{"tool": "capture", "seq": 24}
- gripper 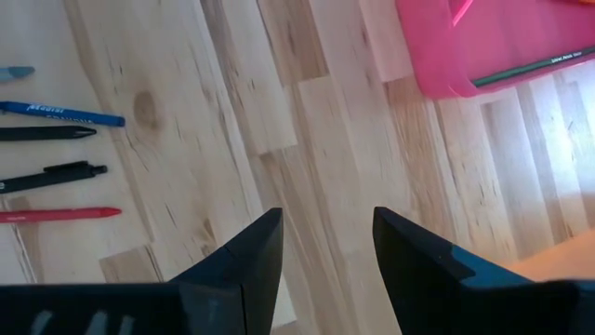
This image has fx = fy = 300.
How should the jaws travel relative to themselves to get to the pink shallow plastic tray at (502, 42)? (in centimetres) right 18.1, up 6.8 and forward 21.7
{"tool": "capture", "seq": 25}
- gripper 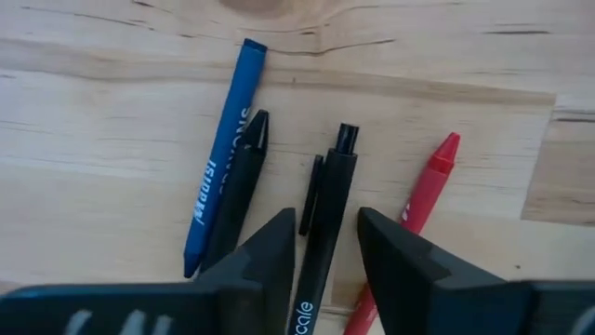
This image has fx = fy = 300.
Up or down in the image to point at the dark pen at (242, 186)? up
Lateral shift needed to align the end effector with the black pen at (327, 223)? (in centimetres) left 0.2
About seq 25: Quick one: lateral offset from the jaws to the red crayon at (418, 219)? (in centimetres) right 2.9
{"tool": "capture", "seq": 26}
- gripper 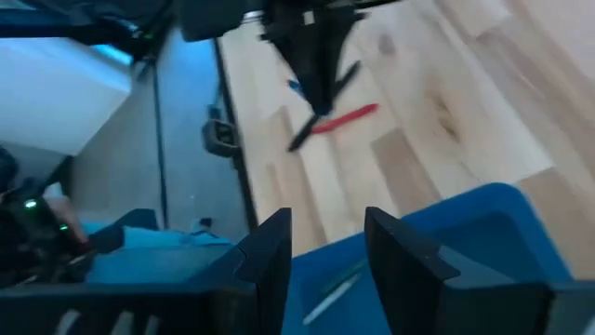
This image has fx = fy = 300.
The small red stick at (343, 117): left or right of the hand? right
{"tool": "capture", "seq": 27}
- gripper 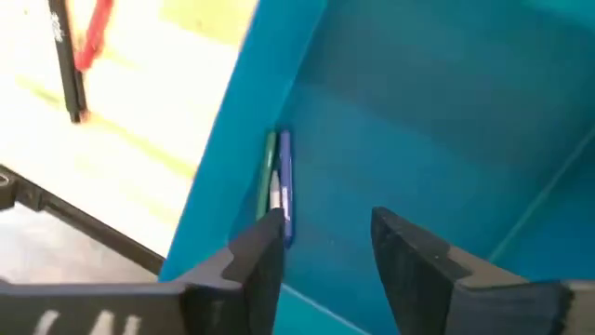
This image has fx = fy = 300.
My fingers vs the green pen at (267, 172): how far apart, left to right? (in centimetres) left 3.6
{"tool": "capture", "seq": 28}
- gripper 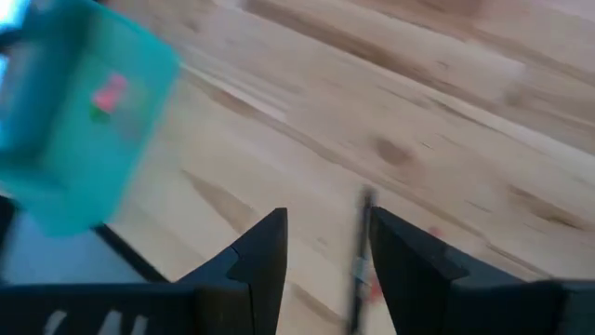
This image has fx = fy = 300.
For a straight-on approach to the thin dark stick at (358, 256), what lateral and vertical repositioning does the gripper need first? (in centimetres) right 4.0 and down 11.5
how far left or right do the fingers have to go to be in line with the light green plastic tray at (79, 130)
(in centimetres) left 31.9
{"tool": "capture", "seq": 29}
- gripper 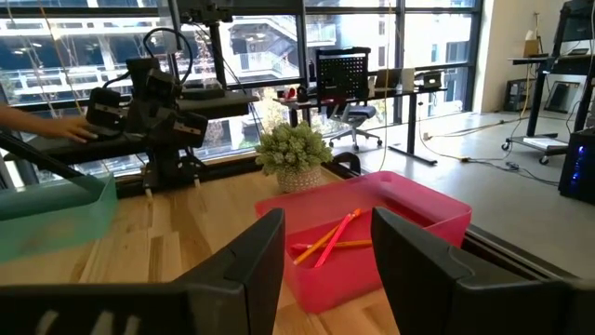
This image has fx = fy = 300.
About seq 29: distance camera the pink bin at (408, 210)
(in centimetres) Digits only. 50.6
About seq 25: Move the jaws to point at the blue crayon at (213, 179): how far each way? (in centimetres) left 4.0 and up 1.8
